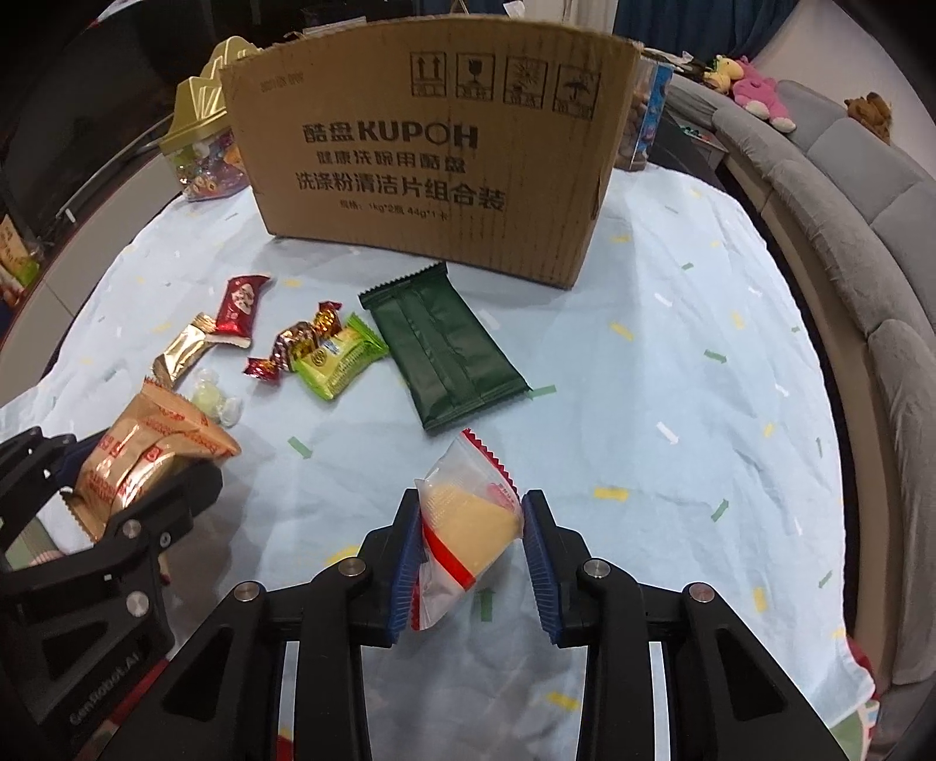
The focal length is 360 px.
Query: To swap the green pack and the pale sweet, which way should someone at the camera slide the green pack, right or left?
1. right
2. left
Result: 2.
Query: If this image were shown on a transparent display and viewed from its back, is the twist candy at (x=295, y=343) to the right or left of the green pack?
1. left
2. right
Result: 2.
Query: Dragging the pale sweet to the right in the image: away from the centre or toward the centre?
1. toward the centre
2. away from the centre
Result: 1.
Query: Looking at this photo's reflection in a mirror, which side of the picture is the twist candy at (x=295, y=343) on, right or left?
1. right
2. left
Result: 1.
